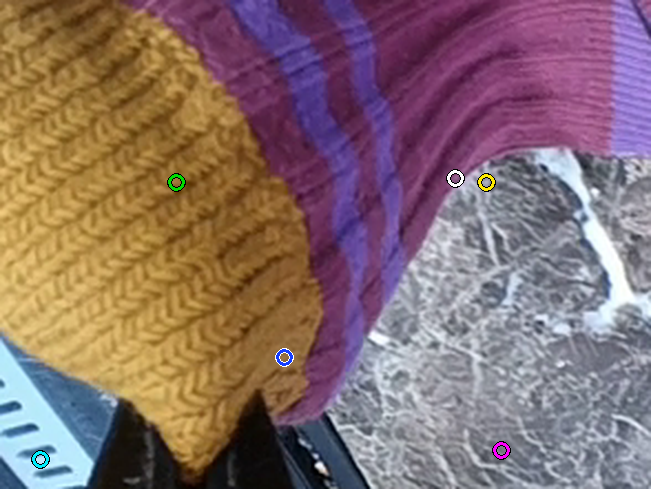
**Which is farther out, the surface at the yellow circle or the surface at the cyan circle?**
the surface at the cyan circle

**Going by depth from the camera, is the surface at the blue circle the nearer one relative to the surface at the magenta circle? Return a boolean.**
true

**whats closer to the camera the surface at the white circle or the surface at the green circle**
the surface at the green circle

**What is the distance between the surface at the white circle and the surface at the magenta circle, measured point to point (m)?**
0.124 meters

